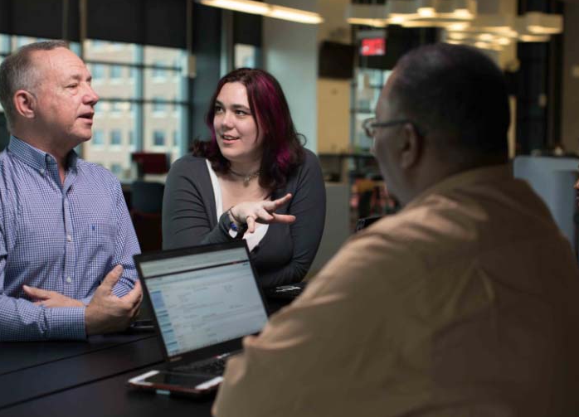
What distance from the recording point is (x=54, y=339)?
189 centimetres

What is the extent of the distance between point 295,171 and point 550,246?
1810 millimetres

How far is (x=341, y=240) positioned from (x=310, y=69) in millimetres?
5983

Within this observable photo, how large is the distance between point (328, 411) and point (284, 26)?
1267 cm

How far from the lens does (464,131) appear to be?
43.6 inches

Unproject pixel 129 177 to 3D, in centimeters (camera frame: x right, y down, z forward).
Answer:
(-196, -38, 956)

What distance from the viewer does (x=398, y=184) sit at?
1.16m

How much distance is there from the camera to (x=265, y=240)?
2671 millimetres

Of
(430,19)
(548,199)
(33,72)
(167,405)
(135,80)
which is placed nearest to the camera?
(167,405)

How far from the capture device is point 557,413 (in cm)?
106

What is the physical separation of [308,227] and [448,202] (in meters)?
1.73

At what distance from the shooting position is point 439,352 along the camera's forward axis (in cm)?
99

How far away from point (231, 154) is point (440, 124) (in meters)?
1.78

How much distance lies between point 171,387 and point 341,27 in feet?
40.9

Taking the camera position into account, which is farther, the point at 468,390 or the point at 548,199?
the point at 548,199

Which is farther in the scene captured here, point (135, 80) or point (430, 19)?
point (135, 80)

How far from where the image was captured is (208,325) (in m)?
1.61

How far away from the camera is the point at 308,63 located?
42.3ft

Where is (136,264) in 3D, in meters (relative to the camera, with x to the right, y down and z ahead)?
(-0.30, 0.11, 1.52)

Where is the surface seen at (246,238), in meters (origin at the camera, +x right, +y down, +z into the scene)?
(-0.15, 0.10, 2.72)

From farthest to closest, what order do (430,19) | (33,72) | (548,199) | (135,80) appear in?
(135,80) → (430,19) → (548,199) → (33,72)

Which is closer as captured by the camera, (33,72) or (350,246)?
(350,246)

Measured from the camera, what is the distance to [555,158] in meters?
8.41
